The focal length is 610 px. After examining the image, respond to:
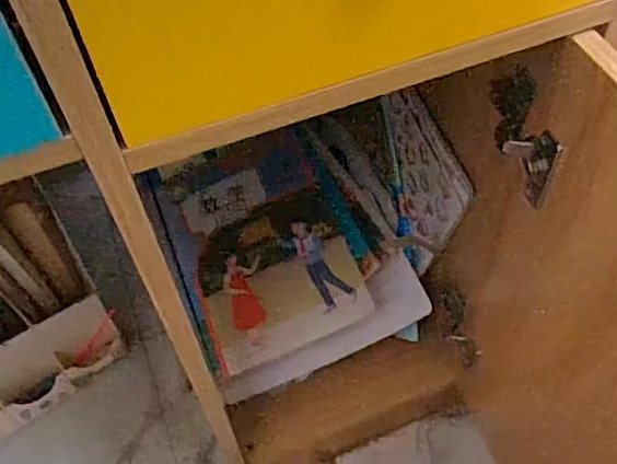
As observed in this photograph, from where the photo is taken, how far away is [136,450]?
76.8 cm

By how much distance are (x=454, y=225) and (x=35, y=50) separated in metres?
0.450

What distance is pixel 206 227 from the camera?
71.7 centimetres

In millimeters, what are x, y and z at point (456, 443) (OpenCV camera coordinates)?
(179, 256, 739)

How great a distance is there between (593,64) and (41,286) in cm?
71.4

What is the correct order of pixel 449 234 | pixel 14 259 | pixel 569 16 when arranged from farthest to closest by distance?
pixel 14 259, pixel 449 234, pixel 569 16

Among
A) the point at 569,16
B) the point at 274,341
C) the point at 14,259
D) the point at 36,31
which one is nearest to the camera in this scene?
the point at 36,31

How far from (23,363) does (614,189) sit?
2.286 feet

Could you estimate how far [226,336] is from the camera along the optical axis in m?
0.669

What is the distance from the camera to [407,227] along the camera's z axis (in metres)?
0.681

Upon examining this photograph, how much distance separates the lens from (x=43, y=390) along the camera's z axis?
0.783 metres

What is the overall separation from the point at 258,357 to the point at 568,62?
448 millimetres

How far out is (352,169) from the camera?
0.712 m

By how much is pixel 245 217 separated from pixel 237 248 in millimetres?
40

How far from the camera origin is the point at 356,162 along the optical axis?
713 mm

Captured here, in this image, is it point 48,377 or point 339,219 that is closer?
point 339,219

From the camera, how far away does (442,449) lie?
739 mm

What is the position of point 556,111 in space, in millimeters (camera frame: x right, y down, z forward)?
(151, -74, 373)

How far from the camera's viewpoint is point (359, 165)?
28.03 inches

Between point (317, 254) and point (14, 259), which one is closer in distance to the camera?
point (317, 254)

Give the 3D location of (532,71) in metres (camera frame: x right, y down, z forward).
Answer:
(0.141, -0.101, 0.387)

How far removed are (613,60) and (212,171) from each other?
50.3 centimetres

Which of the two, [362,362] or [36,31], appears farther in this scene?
[362,362]
